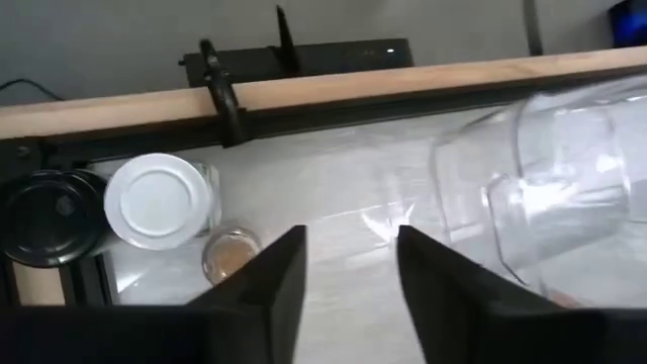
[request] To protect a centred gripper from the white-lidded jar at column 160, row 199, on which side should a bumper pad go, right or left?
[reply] left
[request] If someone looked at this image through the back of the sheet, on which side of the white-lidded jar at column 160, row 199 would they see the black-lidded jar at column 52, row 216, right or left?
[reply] right
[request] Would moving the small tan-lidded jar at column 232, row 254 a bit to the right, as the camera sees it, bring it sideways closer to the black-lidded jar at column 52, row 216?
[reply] no
